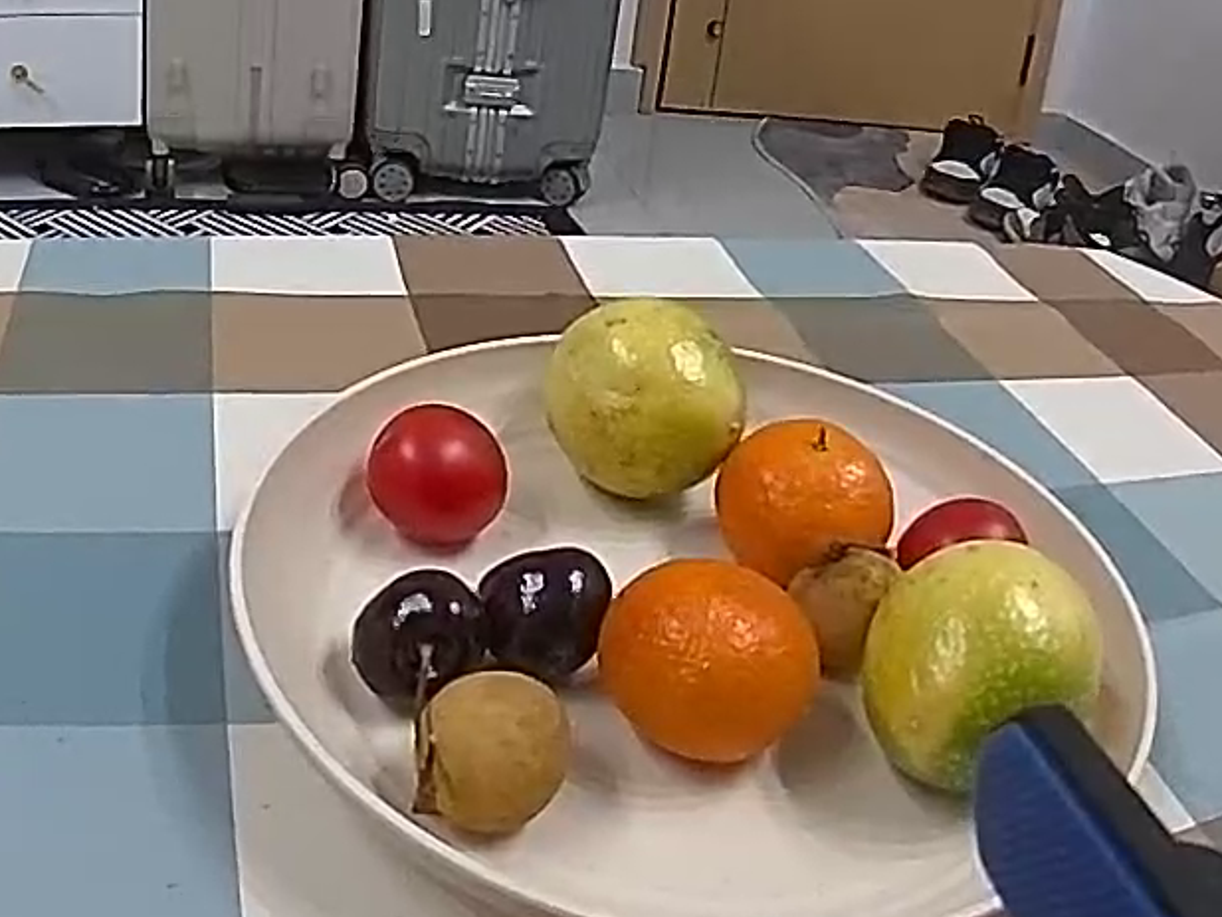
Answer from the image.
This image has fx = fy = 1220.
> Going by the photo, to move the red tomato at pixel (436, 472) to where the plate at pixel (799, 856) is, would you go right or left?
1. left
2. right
2
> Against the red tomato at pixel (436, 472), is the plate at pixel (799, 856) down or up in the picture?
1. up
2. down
2
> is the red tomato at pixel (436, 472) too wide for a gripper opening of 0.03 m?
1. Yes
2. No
1
